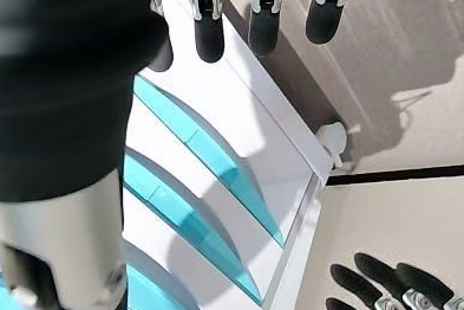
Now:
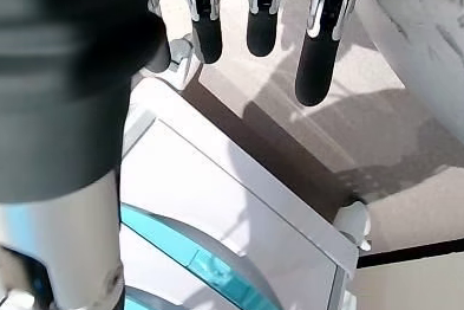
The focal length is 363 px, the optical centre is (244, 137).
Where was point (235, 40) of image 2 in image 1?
out of view
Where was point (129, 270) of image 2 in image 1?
[131, 138]
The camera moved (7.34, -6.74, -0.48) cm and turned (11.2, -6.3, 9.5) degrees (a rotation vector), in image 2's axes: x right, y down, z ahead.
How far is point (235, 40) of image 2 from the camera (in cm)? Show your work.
Same point in image 1: out of view, so can't triangulate
Depth by eye ≈ 78.4 cm
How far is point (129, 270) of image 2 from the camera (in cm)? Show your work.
Same point in image 1: (131, 138)
Lens distortion: small
Without the rotation = (131, 138) rotated by (-11.2, 6.3, -9.5) degrees = (179, 224)
Shift in x = 179 - 129 = 50 px
Pixels from centre = 179 - 244 = -65 px
Depth = (focal length × move right - pixels from centre × move ahead) / shift = (363 × 7.34 - (-65) × (-0.48)) / 50 = (2664.42 - 31.2) / 50 = 2633.22 / 50 = 52.7 cm
